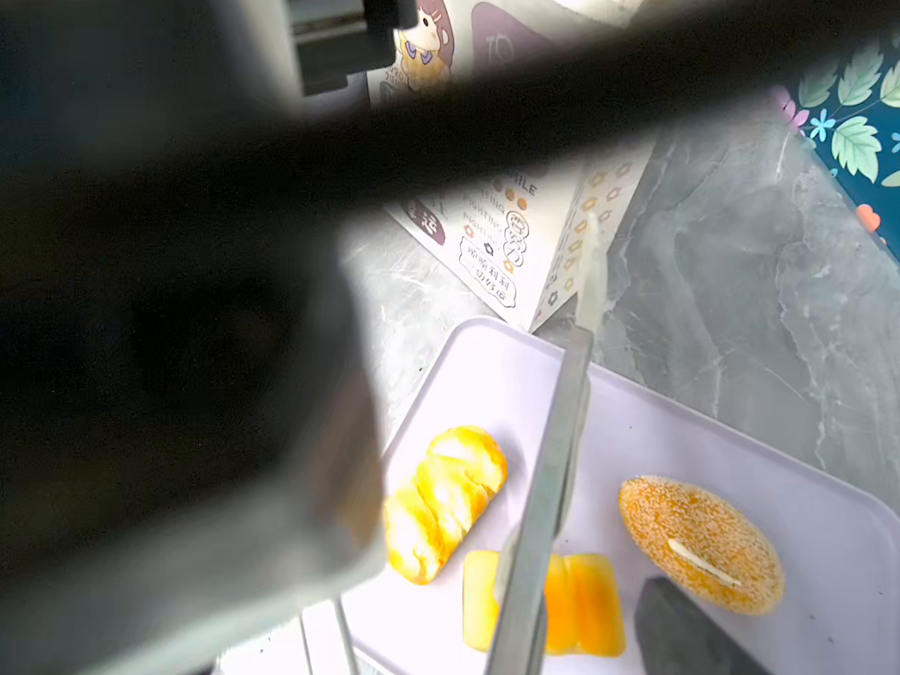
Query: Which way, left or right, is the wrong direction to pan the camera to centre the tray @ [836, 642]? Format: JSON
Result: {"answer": "left"}
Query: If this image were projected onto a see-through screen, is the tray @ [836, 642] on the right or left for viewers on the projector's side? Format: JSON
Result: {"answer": "right"}
